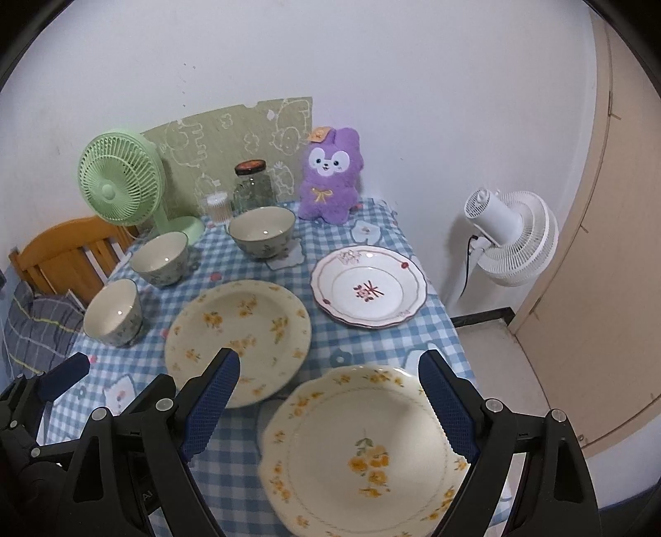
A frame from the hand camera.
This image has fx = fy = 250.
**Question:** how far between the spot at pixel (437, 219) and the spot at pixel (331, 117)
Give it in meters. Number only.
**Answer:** 0.444

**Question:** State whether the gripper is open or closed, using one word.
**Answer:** Open

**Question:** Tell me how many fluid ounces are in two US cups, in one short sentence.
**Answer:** Two US cups contain 16 US fluid ounces.

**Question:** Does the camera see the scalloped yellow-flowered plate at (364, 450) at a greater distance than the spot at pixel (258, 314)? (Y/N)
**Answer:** N

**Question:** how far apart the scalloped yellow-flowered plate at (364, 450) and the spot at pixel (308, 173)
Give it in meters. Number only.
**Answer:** 0.515

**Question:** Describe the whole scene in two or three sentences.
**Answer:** A table with a blue-and-white checked cloth holds several floral plates, three patterned bowls, a glass jar, a green fan and a purple plush toy. A white fan stands to the right near a light brown door, and a wooden chair is on the left. Two black gripper fingers with dark blue pads reach in from the bottom of the view.

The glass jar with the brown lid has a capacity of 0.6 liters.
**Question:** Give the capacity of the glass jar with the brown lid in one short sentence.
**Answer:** The glass jar's capacity is 0.6 liters.

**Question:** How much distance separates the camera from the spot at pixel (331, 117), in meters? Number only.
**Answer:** 0.502

